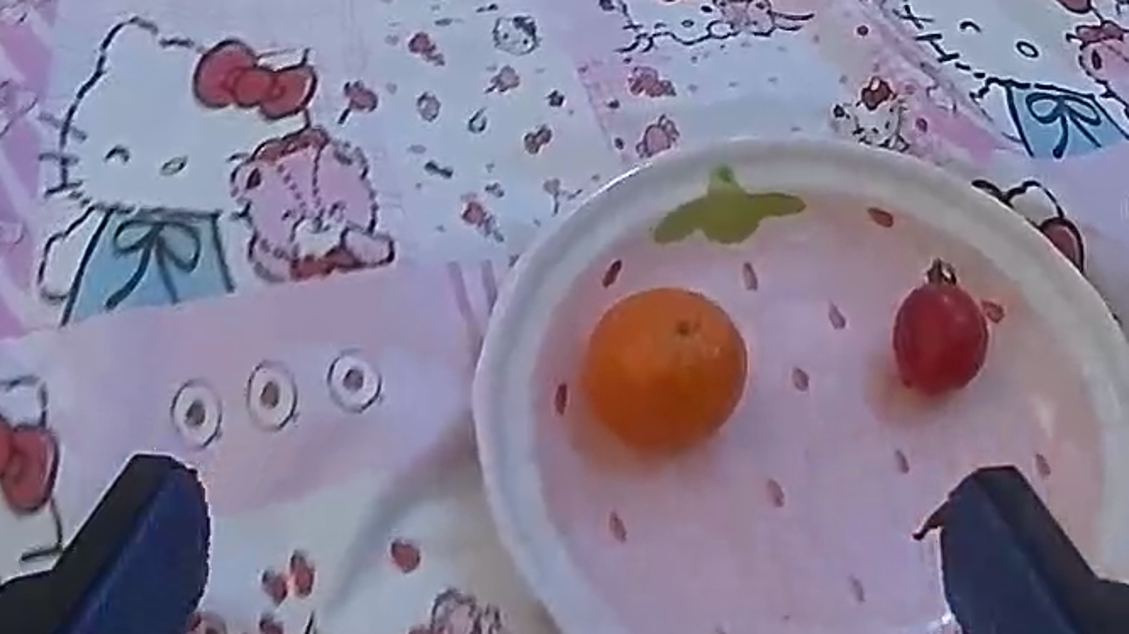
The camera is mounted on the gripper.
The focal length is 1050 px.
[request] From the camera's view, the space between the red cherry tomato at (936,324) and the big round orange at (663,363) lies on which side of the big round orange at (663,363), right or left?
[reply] right
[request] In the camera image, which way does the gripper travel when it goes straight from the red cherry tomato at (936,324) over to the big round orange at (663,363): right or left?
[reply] left
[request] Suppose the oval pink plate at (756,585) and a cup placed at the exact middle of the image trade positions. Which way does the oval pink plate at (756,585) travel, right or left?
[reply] left
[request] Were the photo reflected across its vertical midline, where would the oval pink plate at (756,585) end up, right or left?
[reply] left
